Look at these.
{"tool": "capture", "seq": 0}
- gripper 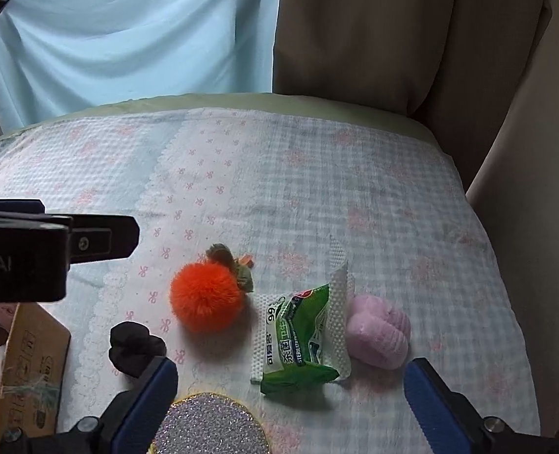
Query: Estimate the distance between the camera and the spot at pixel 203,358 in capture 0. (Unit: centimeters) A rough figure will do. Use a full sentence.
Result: The distance from the camera to the spot at pixel 203,358 in capture 0 is 27 centimetres.
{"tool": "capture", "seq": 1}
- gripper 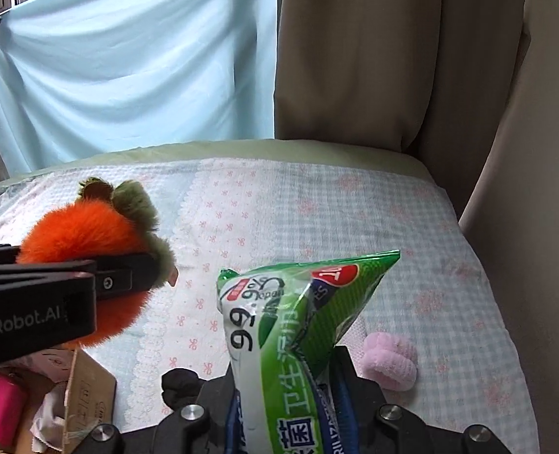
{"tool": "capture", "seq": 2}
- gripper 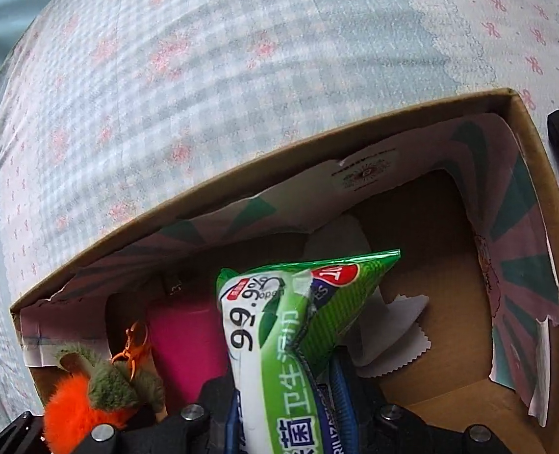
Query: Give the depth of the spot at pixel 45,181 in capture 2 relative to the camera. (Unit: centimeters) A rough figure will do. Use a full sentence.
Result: Along the camera's viewing axis, the spot at pixel 45,181 in capture 2 is 28 centimetres out.
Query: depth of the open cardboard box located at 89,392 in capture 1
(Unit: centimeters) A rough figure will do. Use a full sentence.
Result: In camera coordinates, the open cardboard box located at 89,392 in capture 1 has a depth of 24 centimetres.
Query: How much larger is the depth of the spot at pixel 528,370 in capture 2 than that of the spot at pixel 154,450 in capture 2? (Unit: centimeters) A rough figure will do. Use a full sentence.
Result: With the spot at pixel 154,450 in capture 2 set to zero depth, the spot at pixel 528,370 in capture 2 sits at 4 centimetres.
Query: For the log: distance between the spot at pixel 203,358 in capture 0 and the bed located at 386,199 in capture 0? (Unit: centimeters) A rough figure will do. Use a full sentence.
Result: The segment joining the spot at pixel 203,358 in capture 0 and the bed located at 386,199 in capture 0 has a length of 33 centimetres.
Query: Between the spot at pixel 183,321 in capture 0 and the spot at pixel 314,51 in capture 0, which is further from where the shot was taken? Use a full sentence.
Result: Of the pair the spot at pixel 314,51 in capture 0 and the spot at pixel 183,321 in capture 0, the one farther out is the spot at pixel 314,51 in capture 0.
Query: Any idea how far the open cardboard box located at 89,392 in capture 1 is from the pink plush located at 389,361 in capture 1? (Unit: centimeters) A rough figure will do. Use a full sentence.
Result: Going straight from the open cardboard box located at 89,392 in capture 1 to the pink plush located at 389,361 in capture 1 covers 33 centimetres.
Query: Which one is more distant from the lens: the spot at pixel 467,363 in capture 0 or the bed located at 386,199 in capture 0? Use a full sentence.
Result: Between the spot at pixel 467,363 in capture 0 and the bed located at 386,199 in capture 0, the object deeper in the scene is the bed located at 386,199 in capture 0.
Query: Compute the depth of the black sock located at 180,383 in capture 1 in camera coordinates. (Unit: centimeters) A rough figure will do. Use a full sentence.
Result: Measured from the camera, the black sock located at 180,383 in capture 1 is 28 centimetres away.
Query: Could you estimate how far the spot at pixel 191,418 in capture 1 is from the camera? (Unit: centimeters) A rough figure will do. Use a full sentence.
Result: From where the picture was taken, the spot at pixel 191,418 in capture 1 is about 7 centimetres away.
